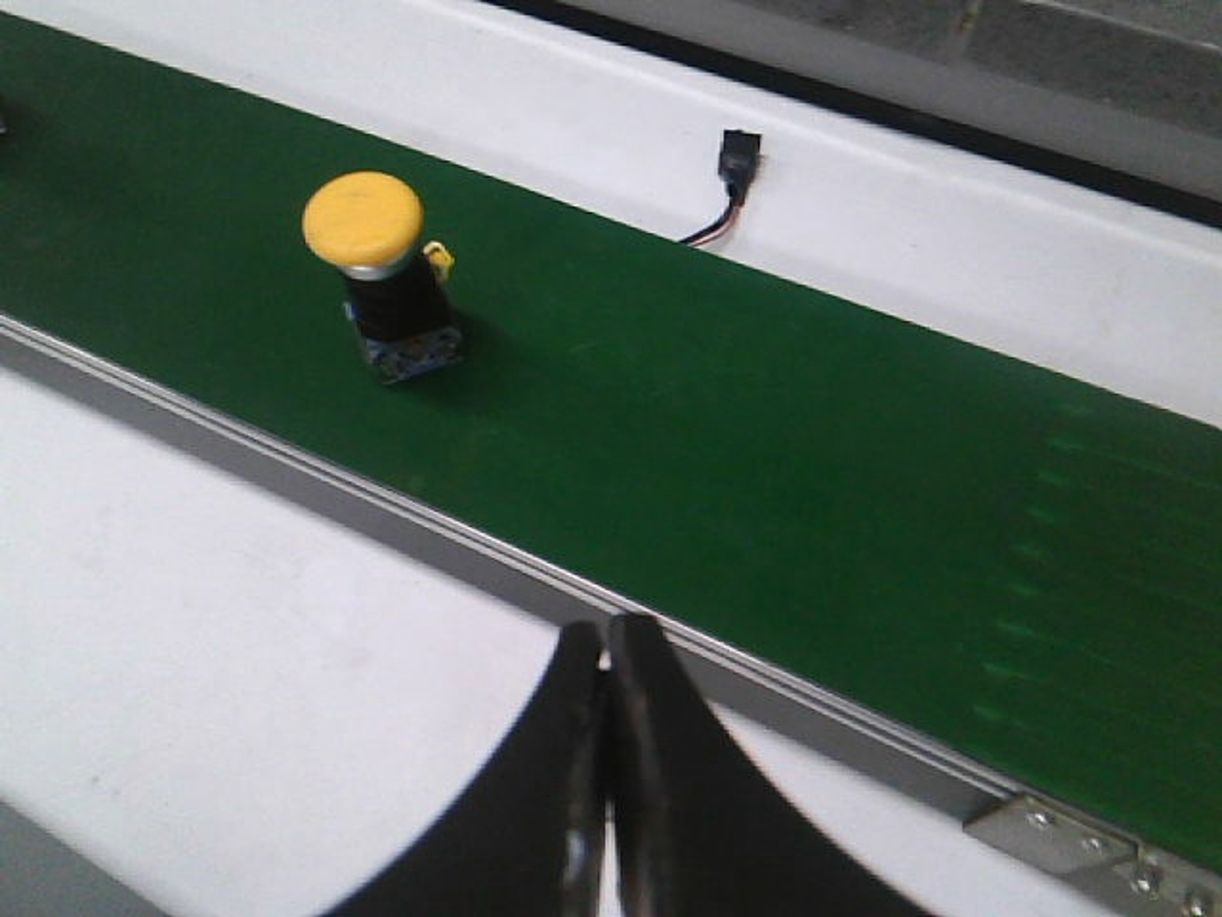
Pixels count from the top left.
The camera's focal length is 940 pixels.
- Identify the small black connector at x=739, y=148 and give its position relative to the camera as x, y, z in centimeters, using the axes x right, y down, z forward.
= (6.9, -14.8, 48.4)
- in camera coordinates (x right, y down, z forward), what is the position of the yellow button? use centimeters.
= (-7.2, -6.4, 28.2)
